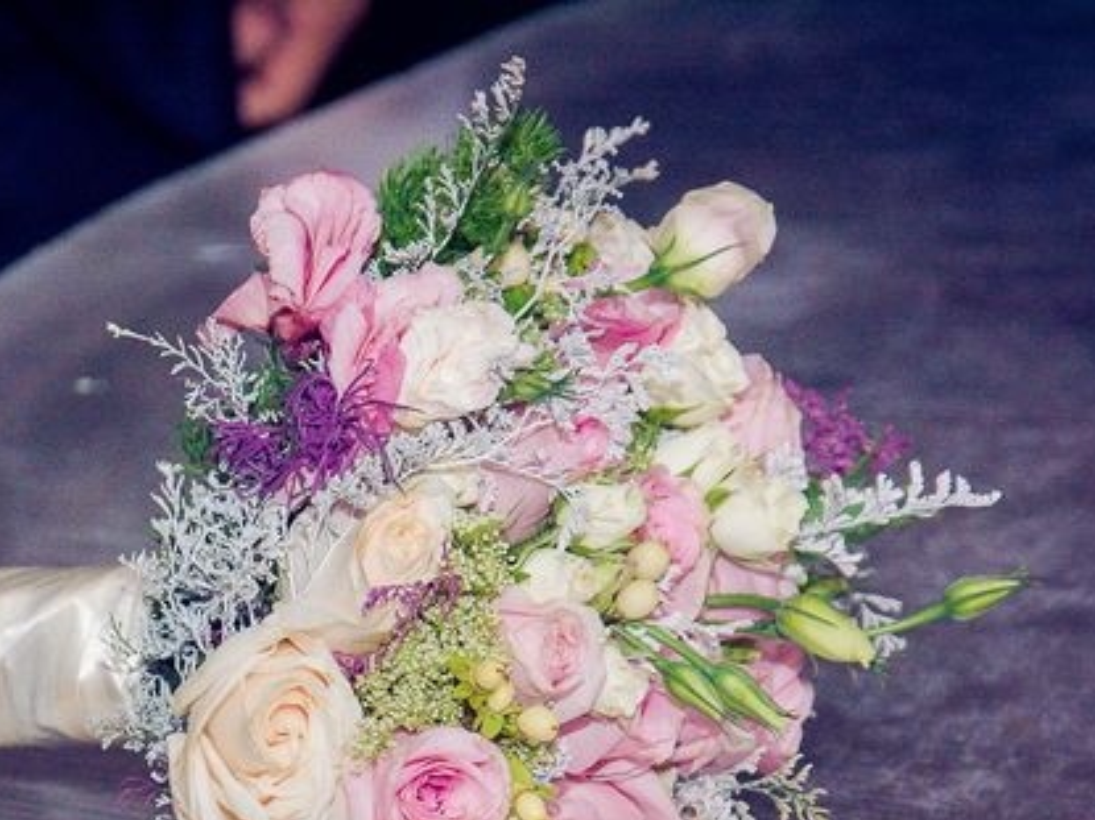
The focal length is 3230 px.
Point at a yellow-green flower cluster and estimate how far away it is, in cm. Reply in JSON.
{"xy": [439, 644], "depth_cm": 81.6}
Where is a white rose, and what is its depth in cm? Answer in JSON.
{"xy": [262, 755], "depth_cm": 78.8}
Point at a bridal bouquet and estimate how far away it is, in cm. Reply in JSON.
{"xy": [412, 613], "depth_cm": 80.8}
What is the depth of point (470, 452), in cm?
83.0
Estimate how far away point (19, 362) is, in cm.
121.7
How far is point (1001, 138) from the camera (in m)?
1.41
